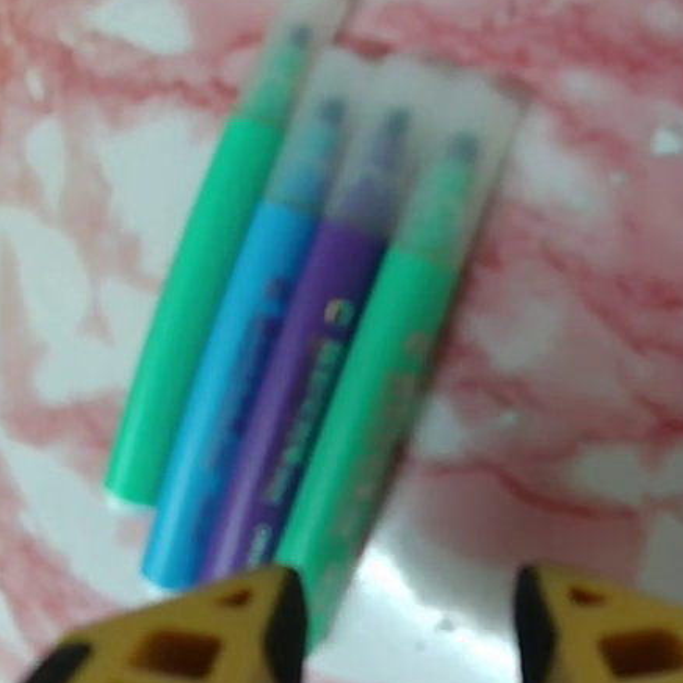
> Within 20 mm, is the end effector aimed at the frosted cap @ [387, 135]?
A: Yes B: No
B
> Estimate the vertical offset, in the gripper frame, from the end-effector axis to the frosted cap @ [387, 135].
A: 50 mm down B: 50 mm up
B
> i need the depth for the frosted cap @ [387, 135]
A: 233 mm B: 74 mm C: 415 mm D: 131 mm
D
